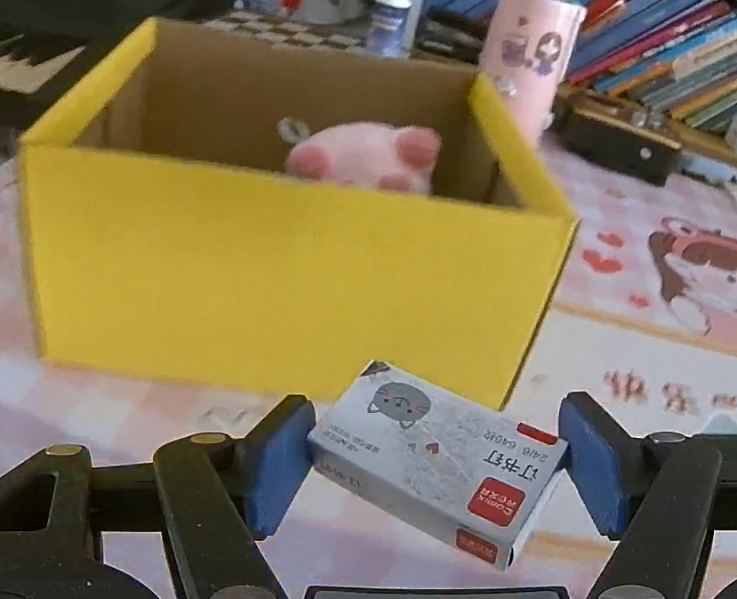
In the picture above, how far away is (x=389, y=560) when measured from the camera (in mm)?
260

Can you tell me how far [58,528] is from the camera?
74 mm

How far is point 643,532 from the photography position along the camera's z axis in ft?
0.238

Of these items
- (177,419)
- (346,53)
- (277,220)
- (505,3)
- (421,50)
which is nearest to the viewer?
(277,220)

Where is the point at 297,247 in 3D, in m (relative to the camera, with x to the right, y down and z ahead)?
(-0.028, -0.020, 0.264)

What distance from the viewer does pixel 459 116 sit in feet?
1.449

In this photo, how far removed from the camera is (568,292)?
17.41 inches

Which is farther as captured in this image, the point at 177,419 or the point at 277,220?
the point at 177,419

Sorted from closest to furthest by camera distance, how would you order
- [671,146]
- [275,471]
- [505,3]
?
[275,471], [505,3], [671,146]

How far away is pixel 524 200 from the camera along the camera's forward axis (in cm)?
31.9

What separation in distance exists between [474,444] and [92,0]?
740 millimetres

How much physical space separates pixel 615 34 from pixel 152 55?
1.873 ft

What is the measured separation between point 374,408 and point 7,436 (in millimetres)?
208

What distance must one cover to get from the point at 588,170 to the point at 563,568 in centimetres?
47.9

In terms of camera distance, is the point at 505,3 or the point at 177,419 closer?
the point at 177,419

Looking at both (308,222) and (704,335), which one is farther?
(704,335)

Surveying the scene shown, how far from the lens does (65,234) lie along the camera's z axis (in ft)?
0.836

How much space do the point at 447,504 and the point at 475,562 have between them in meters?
0.160

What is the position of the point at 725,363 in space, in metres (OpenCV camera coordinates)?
(0.243, 0.048, 0.407)

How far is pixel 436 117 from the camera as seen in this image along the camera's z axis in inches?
17.38

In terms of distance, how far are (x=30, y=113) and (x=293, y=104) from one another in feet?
0.899

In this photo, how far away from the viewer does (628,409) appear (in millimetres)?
353

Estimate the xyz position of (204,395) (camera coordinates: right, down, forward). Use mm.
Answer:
(-78, 46, 306)
